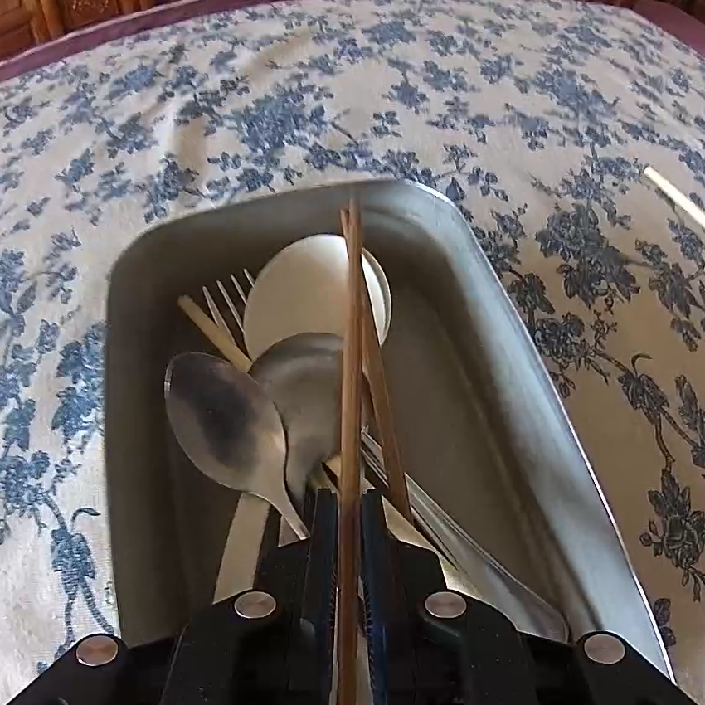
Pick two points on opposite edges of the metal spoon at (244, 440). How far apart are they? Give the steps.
Real size ~ 2.8 cm
Endpoints: (217, 482), (271, 400)
Size in the image = sqrt((271 - 217)**2 + (482 - 400)**2) = 98 px
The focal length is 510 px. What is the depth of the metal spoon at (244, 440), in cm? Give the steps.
Depth = focal length * real size / size in the image = 510 * 2.8 / 98 = 14.6 cm
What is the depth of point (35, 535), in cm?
16.2
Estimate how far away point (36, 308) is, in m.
0.22
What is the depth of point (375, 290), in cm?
17.1
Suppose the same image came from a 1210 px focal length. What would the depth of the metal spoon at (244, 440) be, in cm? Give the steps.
Depth = focal length * real size / size in the image = 1210 * 2.8 / 98 = 34.6 cm
